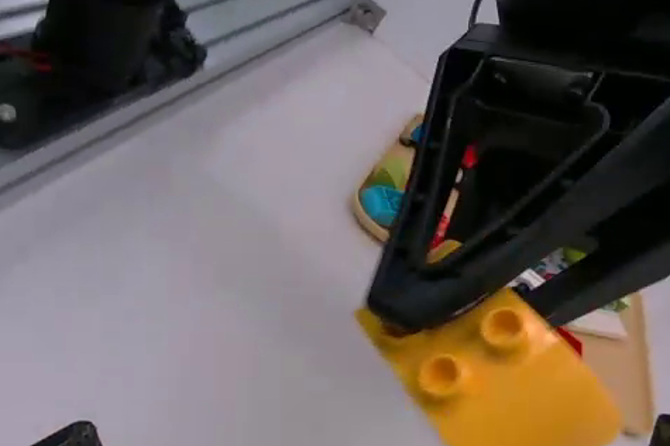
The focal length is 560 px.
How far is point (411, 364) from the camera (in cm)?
11.8
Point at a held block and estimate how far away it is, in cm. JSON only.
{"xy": [519, 404], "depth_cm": 10.8}
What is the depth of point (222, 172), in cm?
44.6
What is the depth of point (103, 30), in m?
0.334
